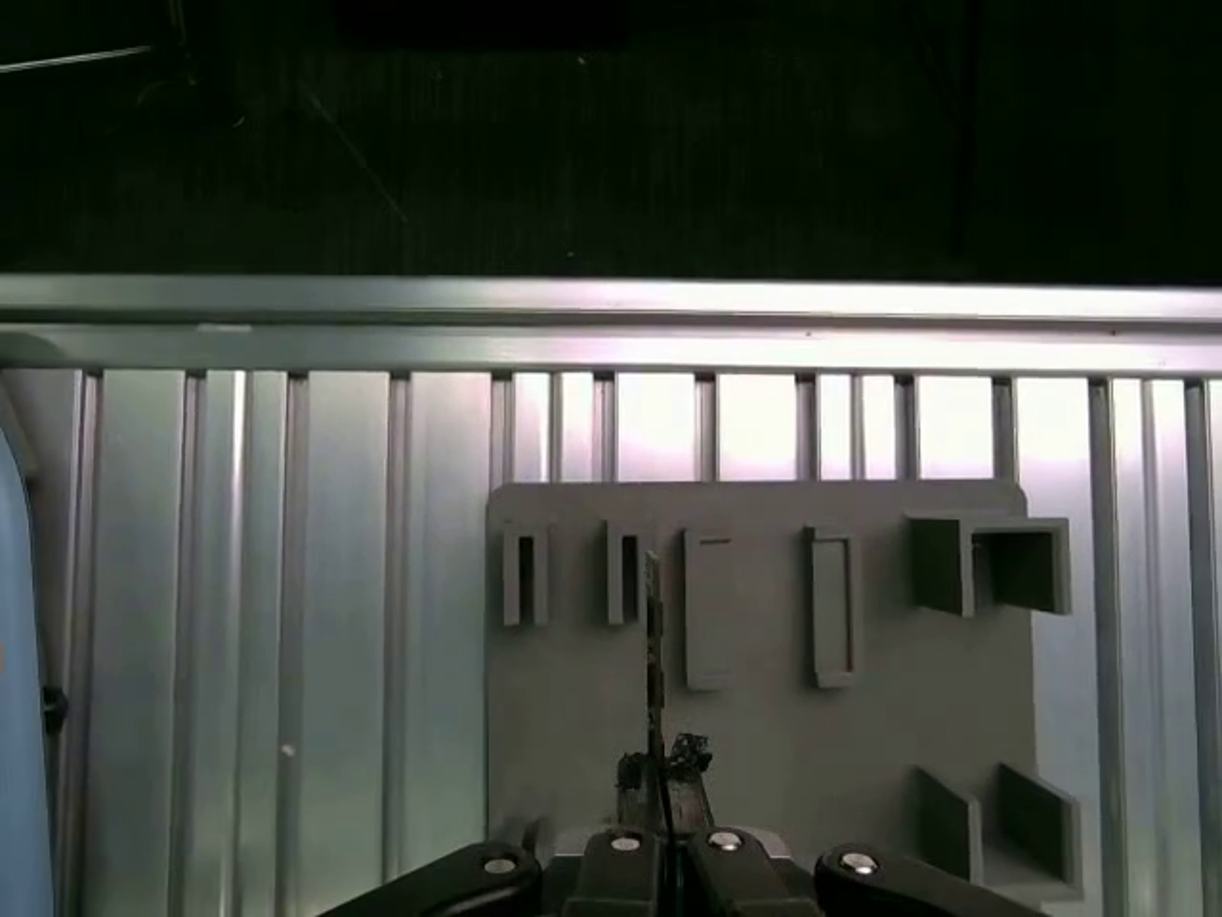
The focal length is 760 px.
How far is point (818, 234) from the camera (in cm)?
114.6
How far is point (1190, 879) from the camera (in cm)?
29.2
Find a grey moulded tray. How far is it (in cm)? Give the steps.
Pixel: (846, 650)
Edge pixels: (489, 691), (1032, 691)
Size in pixels = 1032 − 489 = 543 px
Physical size ≈ 20.8 cm
Distance from the camera = focal length × physical size / size in pixels = 760 × 20.8 / 543 = 29.1 cm
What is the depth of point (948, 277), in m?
1.159
